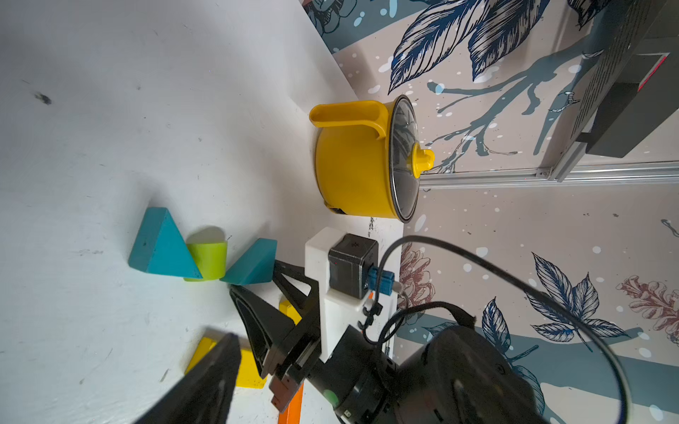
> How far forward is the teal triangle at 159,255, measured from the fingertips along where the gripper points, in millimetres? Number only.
66
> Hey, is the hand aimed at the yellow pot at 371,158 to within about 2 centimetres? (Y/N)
N
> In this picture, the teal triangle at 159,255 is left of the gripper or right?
left
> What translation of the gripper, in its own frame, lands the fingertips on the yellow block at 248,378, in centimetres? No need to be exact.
left 9, then down 17, then forward 8
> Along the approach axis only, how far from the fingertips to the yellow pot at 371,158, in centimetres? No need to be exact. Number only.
23
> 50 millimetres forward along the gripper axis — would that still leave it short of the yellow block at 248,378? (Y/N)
Y
